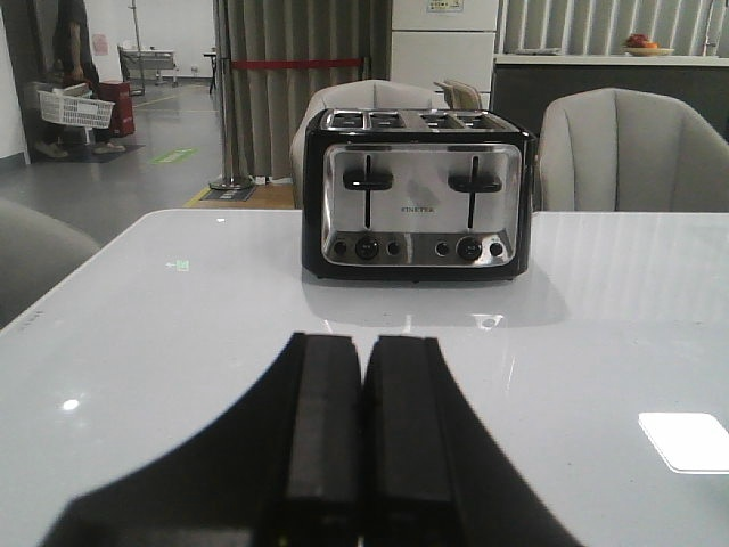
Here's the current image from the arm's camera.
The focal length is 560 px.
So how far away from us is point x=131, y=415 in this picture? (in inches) Looks like 16.6 in.
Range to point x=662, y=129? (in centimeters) 135.6 cm or so.
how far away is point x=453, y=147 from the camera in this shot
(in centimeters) I'd say 59.6 cm.
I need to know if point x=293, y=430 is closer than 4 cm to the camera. no
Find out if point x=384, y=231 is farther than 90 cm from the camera no
